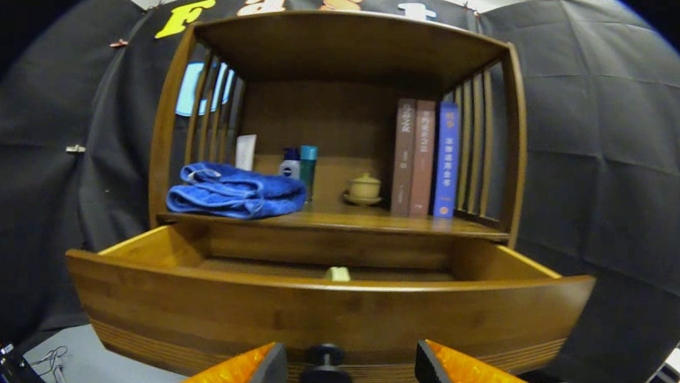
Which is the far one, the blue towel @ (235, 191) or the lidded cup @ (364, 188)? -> the lidded cup
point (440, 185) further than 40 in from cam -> no
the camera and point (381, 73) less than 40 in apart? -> yes
